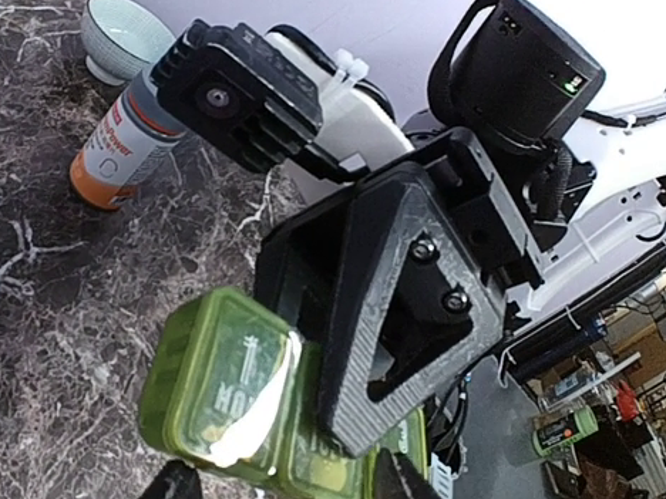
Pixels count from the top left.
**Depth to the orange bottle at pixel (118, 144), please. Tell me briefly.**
29.6 centimeters or so.

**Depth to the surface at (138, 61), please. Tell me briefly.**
38.0 centimeters or so.

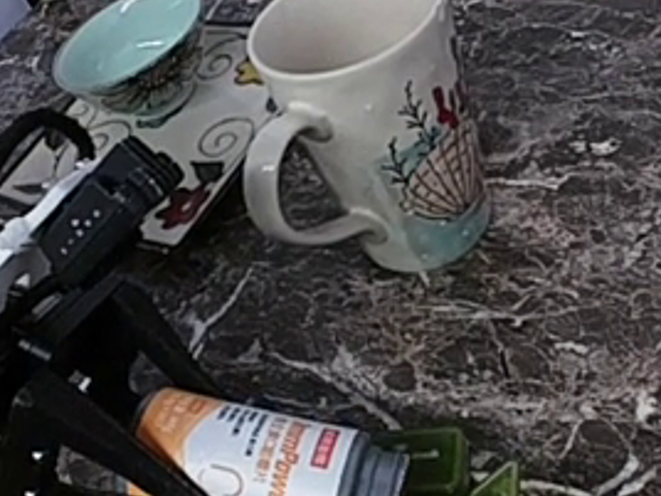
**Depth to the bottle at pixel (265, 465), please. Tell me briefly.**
29.5 centimeters or so.

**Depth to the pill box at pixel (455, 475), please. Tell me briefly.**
32.8 centimeters or so.

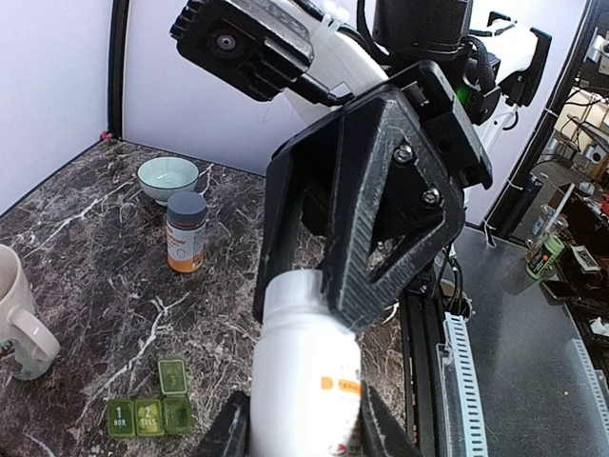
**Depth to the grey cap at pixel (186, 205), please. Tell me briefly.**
39.7 centimeters or so.

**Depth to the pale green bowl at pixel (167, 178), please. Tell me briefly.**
57.2 centimeters or so.

